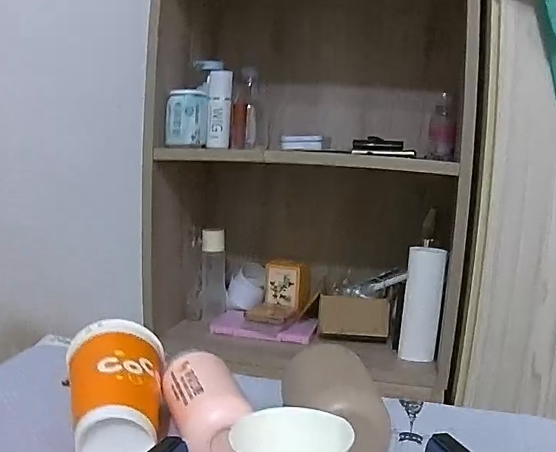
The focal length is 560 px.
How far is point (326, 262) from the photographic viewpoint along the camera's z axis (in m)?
1.096

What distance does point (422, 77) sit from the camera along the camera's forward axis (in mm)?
1012

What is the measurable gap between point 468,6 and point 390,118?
1.113ft

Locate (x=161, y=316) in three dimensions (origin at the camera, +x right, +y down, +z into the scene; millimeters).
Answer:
(-198, 150, 941)

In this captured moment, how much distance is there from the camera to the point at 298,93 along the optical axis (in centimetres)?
107.8

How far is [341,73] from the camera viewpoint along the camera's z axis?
41.44 inches

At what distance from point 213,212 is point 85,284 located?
0.446m

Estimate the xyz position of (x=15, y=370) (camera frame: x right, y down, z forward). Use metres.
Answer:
(-0.286, 0.146, 0.552)

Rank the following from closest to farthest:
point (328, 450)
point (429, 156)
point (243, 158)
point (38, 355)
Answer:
point (328, 450)
point (38, 355)
point (243, 158)
point (429, 156)

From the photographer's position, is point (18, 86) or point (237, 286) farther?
point (18, 86)

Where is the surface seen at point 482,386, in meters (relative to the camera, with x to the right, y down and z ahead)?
(0.278, 0.211, 0.711)

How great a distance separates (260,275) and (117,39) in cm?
66.3

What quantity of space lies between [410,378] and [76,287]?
2.927 ft

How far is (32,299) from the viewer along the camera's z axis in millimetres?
1392

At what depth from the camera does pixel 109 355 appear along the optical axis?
42.9 cm

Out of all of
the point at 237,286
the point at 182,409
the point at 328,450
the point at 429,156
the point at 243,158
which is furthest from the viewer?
the point at 237,286

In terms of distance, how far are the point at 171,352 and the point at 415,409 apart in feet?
1.584

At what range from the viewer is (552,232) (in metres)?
0.667

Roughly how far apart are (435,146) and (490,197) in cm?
32.8

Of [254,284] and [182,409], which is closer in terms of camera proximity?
[182,409]

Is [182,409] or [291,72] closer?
[182,409]

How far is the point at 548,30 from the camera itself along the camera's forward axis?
62.4 cm

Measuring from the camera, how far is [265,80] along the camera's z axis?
1091 millimetres
